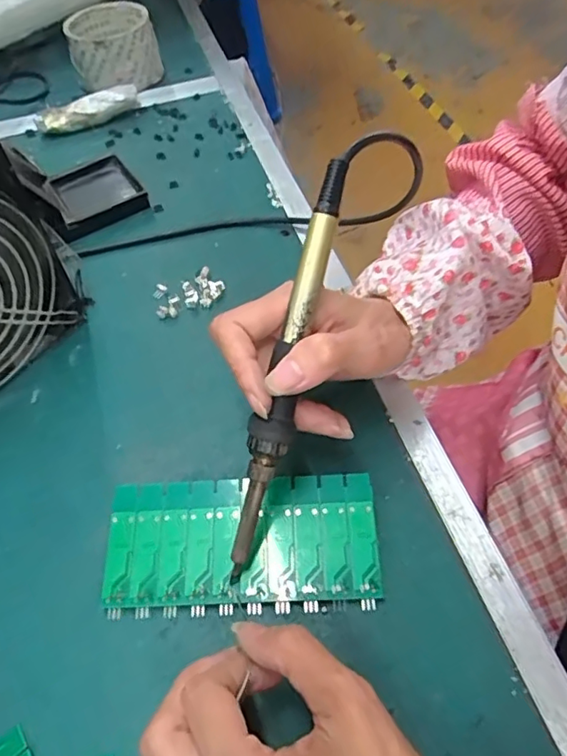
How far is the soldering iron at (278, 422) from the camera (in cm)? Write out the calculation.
Edges: (338, 159), (232, 585)
Physical span across the view ≈ 20.9 cm
Span in the image = √((338 - 232)² + (585 - 159)²) = 439 px
Focal length ≈ 570 px
Distance from the camera = focal length × physical span / span in the image = 570 × 20.9 / 439 = 27.1 cm
